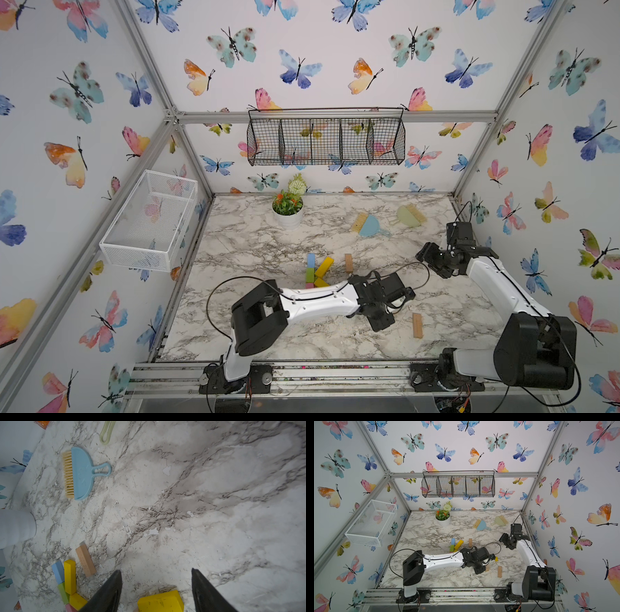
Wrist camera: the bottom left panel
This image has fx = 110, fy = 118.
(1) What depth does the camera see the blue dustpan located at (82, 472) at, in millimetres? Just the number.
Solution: 261
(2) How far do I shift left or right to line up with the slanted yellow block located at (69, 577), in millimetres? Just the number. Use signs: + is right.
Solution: -244
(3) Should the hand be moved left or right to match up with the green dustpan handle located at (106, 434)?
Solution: left
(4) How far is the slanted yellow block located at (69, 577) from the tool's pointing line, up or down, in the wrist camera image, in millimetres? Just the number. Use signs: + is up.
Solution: -195
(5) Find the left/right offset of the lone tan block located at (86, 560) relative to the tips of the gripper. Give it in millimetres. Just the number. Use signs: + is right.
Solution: -174
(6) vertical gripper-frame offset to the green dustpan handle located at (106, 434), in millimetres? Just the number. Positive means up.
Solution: +132
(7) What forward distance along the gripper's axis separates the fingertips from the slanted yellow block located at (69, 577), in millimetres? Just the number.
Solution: 137
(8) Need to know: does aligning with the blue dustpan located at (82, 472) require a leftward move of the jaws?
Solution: yes
